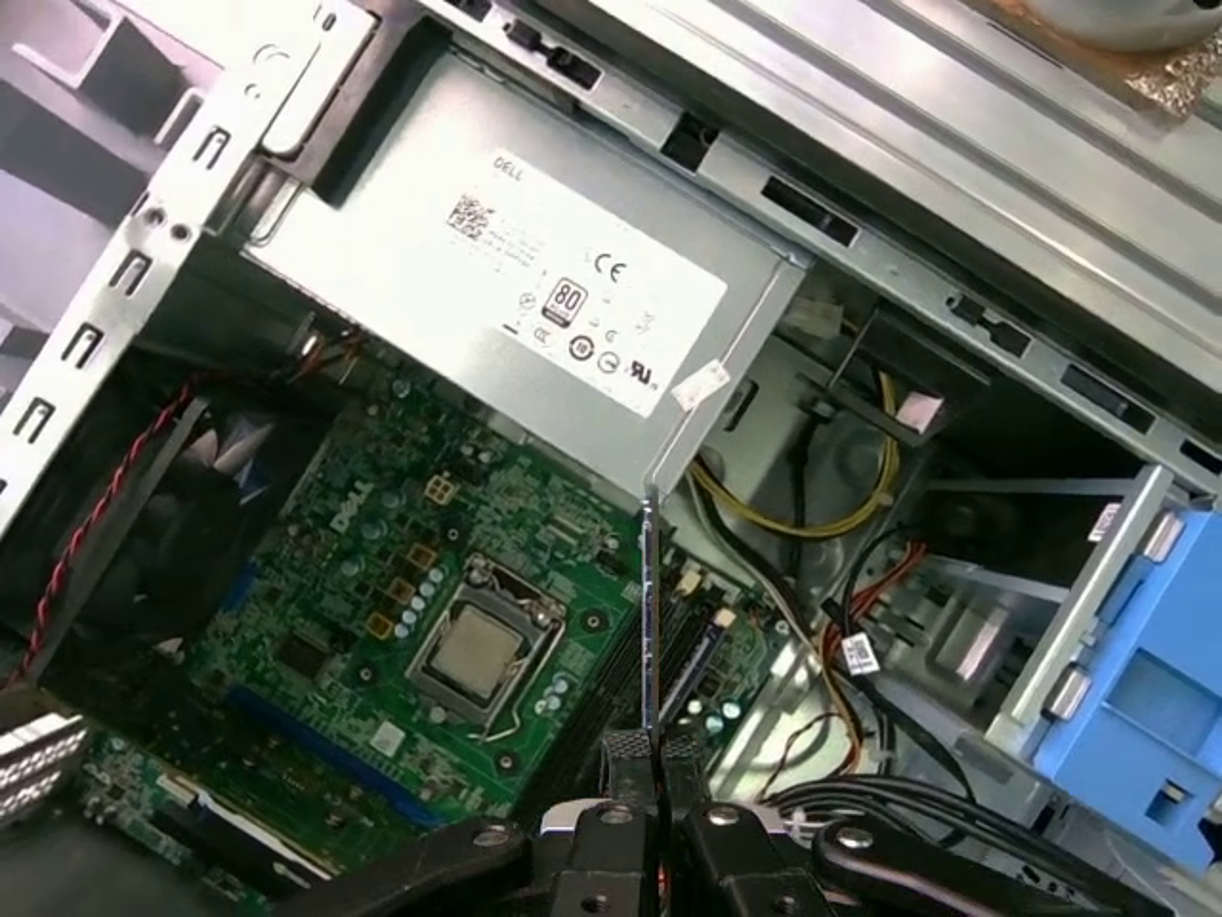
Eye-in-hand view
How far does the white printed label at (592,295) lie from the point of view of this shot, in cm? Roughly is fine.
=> 20 cm, roughly.
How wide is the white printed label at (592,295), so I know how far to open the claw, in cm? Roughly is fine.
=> My estimate is 4 cm.
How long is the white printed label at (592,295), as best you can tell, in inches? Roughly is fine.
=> around 3 in
